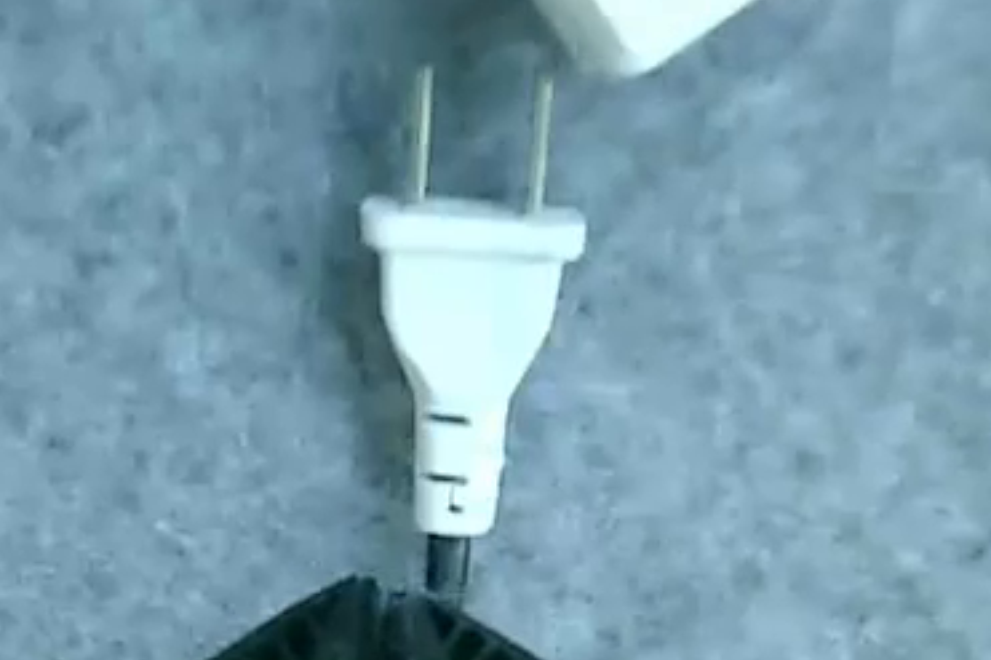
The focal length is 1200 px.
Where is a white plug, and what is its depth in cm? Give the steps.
Location: (468, 265)
Edges: (386, 317), (559, 284)
Size in pixels = √((559 - 386)² + (317 - 284)²) = 176 px
Physical size ≈ 1.9 cm
Depth = focal length · physical size / size in pixels = 1200 · 1.9 / 176 = 13.0 cm
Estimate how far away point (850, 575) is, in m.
0.15
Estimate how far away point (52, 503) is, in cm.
14.5
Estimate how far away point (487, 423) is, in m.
0.13
